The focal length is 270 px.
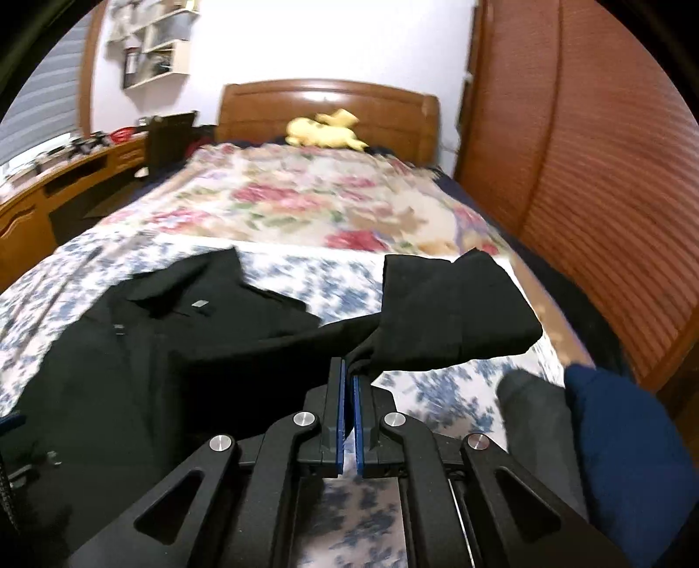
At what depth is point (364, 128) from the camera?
4.631 feet

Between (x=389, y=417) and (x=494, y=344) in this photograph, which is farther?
(x=494, y=344)

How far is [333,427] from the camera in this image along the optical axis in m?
0.081

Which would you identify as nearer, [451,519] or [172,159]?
[451,519]

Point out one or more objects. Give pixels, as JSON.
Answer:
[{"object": "sleeve", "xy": [454, 315]}, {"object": "shirt", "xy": [144, 349]}]

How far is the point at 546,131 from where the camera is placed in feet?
1.511

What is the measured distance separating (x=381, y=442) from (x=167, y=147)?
1542 millimetres

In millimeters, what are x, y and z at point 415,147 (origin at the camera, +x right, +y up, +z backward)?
(452, 962, -1473)

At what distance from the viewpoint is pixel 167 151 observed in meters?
1.022

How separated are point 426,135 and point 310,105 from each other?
0.742 metres

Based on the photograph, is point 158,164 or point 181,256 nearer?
point 181,256

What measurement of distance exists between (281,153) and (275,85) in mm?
671

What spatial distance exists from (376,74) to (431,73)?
14.18 inches

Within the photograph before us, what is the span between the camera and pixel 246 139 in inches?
55.44

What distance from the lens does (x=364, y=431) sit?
0.079 m

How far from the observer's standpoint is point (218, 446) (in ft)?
0.216

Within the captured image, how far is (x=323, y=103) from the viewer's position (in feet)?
4.368

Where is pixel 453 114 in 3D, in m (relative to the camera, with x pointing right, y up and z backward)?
(0.710, 1.198, -1.350)
